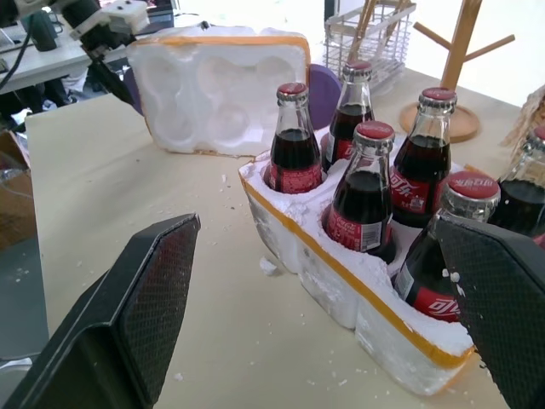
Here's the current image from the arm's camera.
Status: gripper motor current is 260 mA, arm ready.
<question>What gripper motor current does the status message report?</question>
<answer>The reported gripper motor current is 260 mA.</answer>
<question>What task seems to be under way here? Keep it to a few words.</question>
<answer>Packing or unpacking glass bottles.</answer>
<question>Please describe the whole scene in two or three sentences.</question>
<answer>Glass bottles of dark drink with red caps and red labels stand in a white foam holder on a pale table, with black gripper fingers in the foreground. Another white foam piece with molded hollows stands on its edge behind them, and small white crumbs are scattered on the table. A wooden stand with pegs and a white wire basket are in the background.</answer>
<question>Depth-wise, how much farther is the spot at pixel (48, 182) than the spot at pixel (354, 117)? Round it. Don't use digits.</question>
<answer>Twenty-one centimetres.</answer>
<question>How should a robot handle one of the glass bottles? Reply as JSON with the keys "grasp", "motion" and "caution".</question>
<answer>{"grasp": "hold the neck below the cap gently but firmly", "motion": "lift straight up out of the foam slowly", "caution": "glass can break, so avoid knocking the neighboring bottles"}</answer>
